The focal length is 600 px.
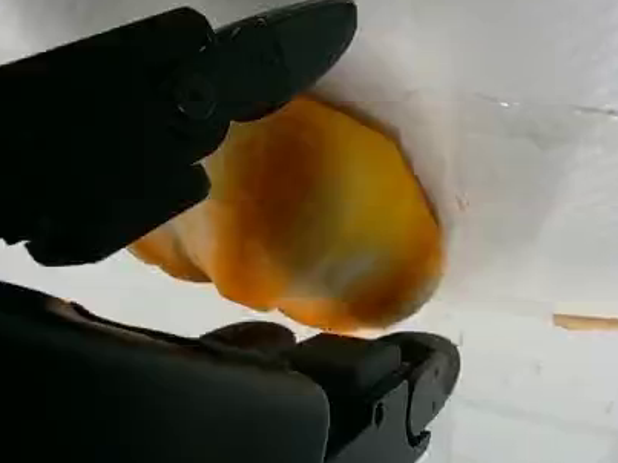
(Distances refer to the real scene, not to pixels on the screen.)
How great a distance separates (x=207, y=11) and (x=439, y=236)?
9.1 centimetres

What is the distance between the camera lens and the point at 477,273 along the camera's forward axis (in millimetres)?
204

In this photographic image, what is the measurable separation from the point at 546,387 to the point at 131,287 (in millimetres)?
204

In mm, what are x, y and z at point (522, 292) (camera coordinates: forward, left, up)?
(204, -74, -21)

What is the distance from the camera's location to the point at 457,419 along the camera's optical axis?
30.2 centimetres

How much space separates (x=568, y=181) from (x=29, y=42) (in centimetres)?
16.3

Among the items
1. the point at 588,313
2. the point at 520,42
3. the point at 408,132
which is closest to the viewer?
the point at 520,42

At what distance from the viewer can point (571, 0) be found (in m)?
0.123

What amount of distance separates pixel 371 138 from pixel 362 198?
2.0 centimetres

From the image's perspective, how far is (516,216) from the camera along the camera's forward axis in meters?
0.176

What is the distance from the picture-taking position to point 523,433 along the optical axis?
291 mm

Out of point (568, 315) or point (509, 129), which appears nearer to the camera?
point (509, 129)

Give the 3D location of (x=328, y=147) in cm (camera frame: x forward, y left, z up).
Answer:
(14.0, -0.5, 1.9)

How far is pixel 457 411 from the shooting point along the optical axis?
29.6 cm

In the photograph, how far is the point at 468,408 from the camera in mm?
289

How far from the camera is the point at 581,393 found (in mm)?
244

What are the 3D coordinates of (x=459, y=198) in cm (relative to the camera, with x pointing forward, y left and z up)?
(17.8, -4.5, 1.0)

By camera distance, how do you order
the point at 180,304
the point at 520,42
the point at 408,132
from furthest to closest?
the point at 180,304
the point at 408,132
the point at 520,42

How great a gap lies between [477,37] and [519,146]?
1.33 inches

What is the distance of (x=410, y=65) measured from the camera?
14.8cm

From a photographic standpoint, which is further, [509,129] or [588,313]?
[588,313]

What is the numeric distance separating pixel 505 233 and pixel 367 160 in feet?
0.197
